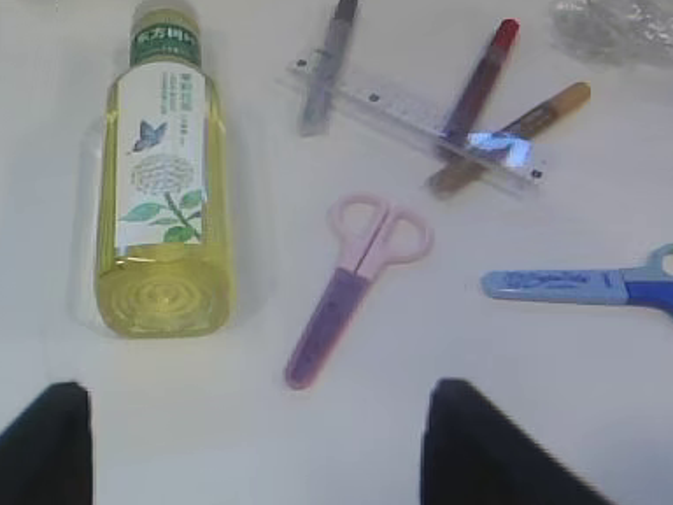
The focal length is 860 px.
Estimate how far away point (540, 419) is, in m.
0.39
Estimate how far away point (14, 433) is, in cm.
10.0
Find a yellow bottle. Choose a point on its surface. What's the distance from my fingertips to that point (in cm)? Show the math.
Where the fingertips would meet: pixel (260, 467), depth ~ 12.0 cm
Yellow bottle: pixel (163, 251), depth ~ 36.5 cm
Ahead = object depth - fingertip depth = 36.5 - 12.0 = 24.5 cm
Right of the fingertips ~ -3.5 cm
Down from the fingertips ~ -1.9 cm
Distance = sqrt(ahead**2 + right**2 + down**2) = sqrt(24.5**2 + (-3.5)**2 + (-1.9)**2) = 24.8 cm
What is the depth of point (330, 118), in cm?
50.6
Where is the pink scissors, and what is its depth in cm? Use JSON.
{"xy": [370, 251], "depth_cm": 44.2}
